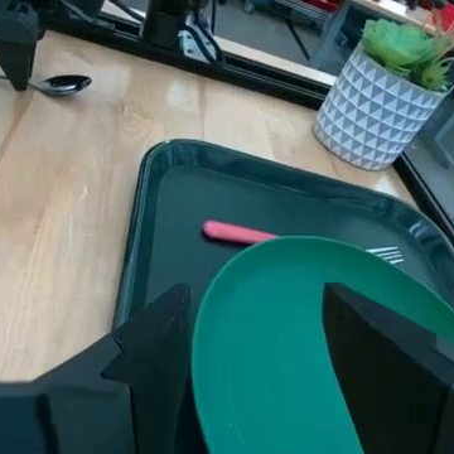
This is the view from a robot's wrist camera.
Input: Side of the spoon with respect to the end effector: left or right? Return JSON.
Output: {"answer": "left"}
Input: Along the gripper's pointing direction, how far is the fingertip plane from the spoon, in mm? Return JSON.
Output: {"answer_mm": 363}
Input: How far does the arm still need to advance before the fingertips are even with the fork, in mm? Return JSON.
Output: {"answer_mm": 239}
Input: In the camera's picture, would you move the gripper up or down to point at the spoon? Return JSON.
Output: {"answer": "up"}
